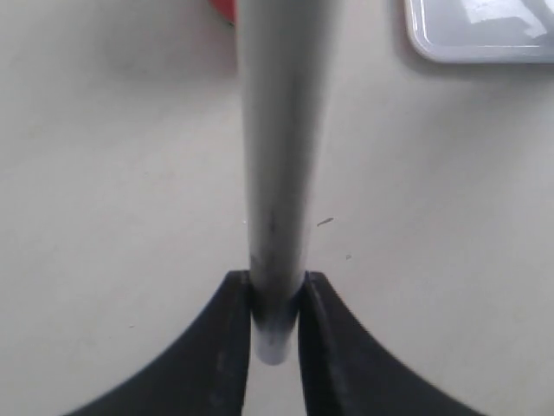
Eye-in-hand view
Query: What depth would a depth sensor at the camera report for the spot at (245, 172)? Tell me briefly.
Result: Around 0.343 m.
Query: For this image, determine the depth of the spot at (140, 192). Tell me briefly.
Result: That's 0.337 m.
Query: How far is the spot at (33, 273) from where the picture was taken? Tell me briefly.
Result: About 0.322 m from the camera.
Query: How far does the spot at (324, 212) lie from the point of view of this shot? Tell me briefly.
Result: Estimated at 0.338 m.
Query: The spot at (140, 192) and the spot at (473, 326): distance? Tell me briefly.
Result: I'd say 0.274 m.
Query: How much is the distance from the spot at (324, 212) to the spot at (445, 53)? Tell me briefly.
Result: About 0.172 m.
